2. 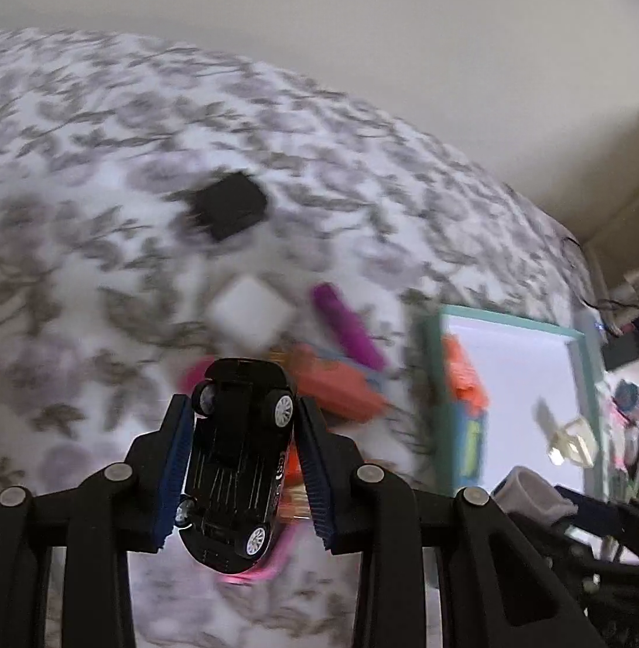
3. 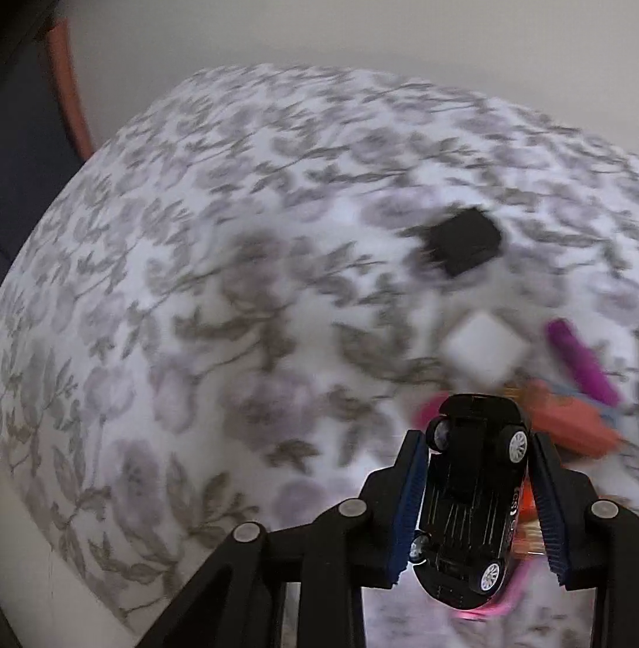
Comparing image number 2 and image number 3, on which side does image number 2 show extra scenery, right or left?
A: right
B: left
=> A
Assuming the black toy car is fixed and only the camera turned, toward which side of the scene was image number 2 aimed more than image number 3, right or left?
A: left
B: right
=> B
